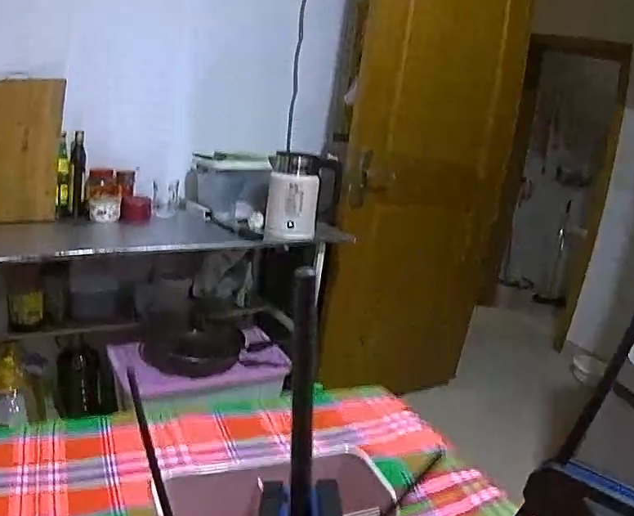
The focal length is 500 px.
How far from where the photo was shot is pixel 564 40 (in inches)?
109.75

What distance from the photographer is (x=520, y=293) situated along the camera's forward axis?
3689mm

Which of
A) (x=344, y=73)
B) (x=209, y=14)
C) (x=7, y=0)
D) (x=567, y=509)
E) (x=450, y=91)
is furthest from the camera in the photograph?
(x=344, y=73)

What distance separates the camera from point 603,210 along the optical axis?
2673mm

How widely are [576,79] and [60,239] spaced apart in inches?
133.77

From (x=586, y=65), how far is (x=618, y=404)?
2862 mm

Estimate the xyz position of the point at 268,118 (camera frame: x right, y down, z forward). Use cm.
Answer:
(-16.8, -50.8, 176.0)

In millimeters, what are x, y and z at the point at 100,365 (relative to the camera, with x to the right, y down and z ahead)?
(-713, 331, 1521)

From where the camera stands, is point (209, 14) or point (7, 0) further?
point (209, 14)

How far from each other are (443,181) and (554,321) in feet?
7.240

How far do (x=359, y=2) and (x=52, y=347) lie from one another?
1.686 m

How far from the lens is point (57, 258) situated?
1.082 metres

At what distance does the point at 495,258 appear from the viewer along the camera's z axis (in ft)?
11.158

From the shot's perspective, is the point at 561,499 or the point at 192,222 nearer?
the point at 561,499

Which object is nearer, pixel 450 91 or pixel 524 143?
pixel 450 91

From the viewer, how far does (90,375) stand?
4.974 ft

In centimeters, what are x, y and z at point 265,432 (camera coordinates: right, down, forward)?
(-6.2, 20.5, 56.9)

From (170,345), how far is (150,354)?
0.076m

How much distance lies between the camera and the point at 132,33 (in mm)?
1422

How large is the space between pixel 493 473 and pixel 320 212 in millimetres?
1107

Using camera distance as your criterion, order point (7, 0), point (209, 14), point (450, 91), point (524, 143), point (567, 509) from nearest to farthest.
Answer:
point (567, 509)
point (7, 0)
point (209, 14)
point (450, 91)
point (524, 143)

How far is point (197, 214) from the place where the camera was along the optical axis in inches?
63.00

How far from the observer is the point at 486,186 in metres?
1.975
